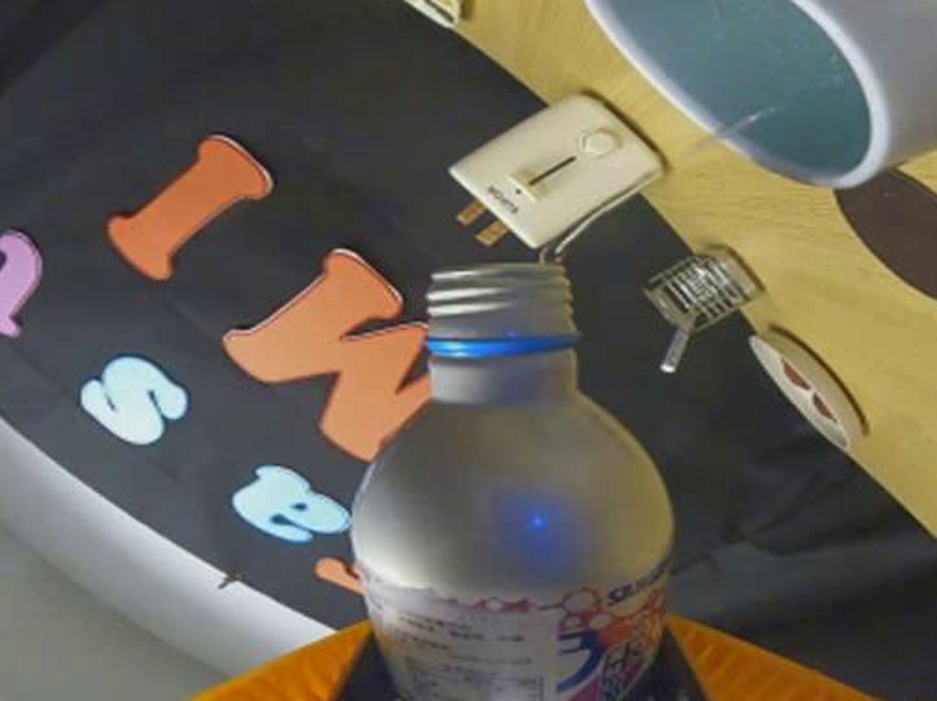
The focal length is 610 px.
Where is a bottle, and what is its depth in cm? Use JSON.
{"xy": [511, 596], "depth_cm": 9.4}
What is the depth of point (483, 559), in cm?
9.4
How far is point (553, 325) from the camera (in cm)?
10.2
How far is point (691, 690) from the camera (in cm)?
10.3
